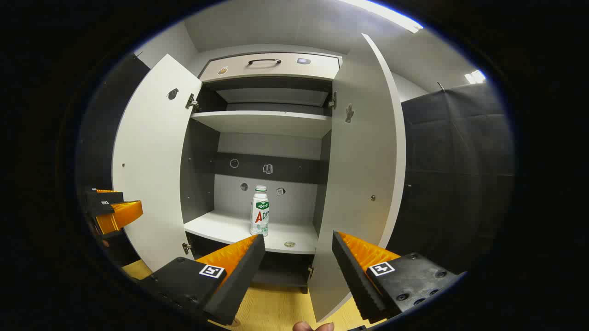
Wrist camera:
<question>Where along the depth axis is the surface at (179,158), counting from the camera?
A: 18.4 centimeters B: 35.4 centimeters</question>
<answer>B</answer>
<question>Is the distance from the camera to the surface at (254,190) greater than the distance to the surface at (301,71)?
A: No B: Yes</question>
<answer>B</answer>
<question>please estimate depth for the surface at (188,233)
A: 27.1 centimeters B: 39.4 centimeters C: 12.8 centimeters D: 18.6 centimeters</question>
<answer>B</answer>
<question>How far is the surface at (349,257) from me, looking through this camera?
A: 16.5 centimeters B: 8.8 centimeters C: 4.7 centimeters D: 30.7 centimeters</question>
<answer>B</answer>
